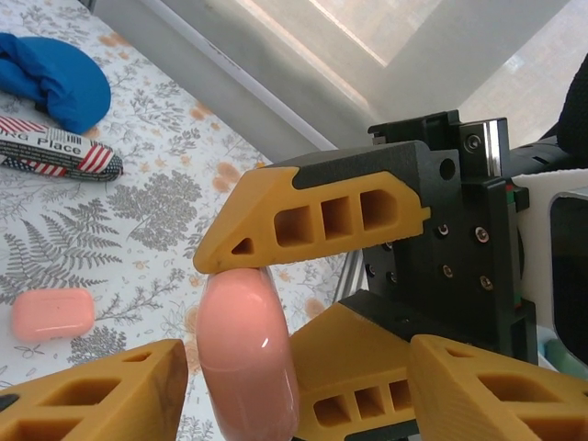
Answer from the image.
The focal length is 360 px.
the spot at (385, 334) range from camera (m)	0.125
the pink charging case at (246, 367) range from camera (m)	0.075
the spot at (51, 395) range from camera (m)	0.064
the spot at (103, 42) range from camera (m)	0.628
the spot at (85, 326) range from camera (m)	0.314
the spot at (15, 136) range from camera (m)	0.370
